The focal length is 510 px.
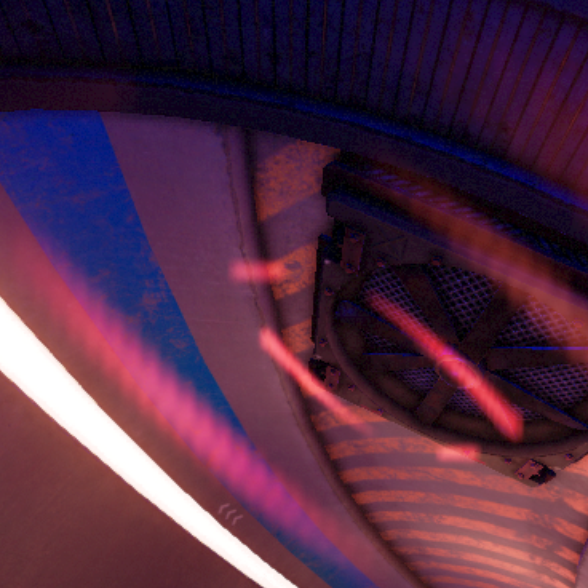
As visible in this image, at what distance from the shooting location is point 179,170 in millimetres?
8199

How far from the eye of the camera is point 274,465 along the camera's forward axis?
15.8 metres

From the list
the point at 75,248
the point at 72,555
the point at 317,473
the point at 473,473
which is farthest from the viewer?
the point at 317,473

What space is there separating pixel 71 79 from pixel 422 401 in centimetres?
761

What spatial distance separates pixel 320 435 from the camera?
49.6 ft

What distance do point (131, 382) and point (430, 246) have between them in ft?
25.6

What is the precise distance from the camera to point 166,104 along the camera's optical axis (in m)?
6.94

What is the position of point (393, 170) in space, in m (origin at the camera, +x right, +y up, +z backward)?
(1.45, 1.69, -7.42)

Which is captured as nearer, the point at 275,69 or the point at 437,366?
the point at 275,69

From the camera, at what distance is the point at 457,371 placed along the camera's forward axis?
831 cm

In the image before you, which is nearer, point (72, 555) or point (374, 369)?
point (374, 369)

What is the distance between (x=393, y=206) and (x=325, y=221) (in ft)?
7.00

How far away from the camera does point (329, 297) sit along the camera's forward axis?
8.78 m

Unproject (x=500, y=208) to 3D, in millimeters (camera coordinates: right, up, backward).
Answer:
(2842, 1144, -6891)

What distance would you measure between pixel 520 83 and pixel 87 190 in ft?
20.5

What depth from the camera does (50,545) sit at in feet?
38.1

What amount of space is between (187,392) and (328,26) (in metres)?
9.13

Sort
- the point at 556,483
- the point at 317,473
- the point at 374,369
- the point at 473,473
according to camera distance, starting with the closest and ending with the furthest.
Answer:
the point at 374,369
the point at 556,483
the point at 473,473
the point at 317,473

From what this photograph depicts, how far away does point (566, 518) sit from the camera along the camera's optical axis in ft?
38.6

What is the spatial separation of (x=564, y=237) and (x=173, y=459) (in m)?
11.4

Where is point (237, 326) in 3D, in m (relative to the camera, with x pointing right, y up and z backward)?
(-1.12, -0.75, -10.99)

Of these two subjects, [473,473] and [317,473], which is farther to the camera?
[317,473]

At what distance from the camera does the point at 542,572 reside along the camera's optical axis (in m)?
15.5
